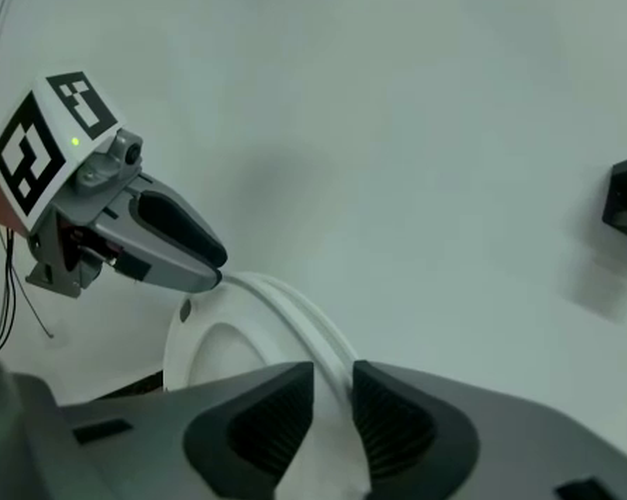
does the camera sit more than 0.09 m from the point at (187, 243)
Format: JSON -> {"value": true}
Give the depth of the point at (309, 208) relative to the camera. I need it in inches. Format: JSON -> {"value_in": 19.4}
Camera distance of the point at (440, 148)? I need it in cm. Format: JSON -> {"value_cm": 31.4}
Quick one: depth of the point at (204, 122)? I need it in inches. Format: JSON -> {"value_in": 25.0}
